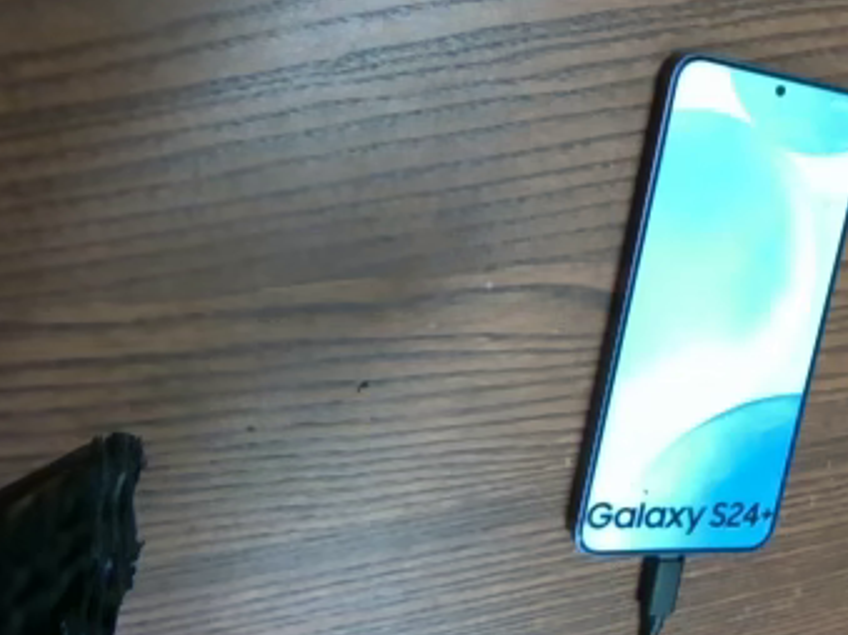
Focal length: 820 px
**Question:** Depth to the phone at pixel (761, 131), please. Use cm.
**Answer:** Roughly 24.6 centimetres.

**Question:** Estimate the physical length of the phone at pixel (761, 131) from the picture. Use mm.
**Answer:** It measures roughly 156 millimetres.

